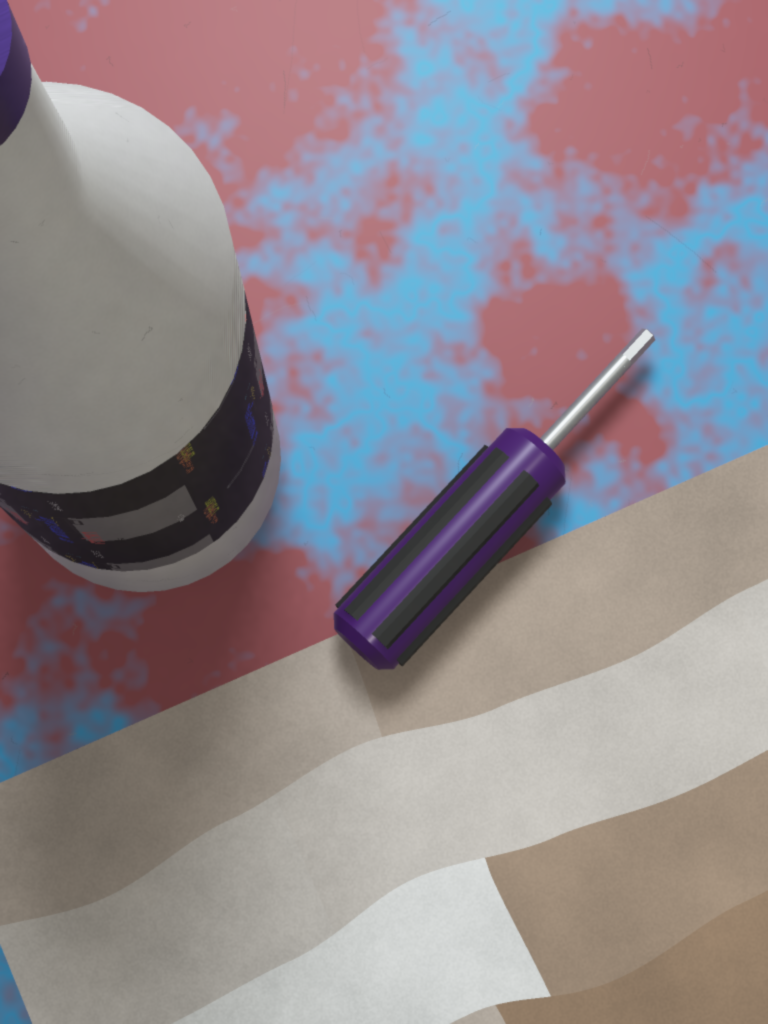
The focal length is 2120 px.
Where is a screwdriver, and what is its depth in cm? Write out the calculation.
Position in the image: (464, 532)
Opposite edges: (355, 650), (650, 333)
Size in pixels = √((650 - 355)² + (650 - 333)²) = 433 px
True size ≈ 12.0 cm
Depth = focal length × true size / size in pixels = 2120 × 12.0 / 433 = 58.8 cm
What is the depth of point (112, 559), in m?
0.529
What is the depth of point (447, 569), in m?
0.566
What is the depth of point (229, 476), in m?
0.503
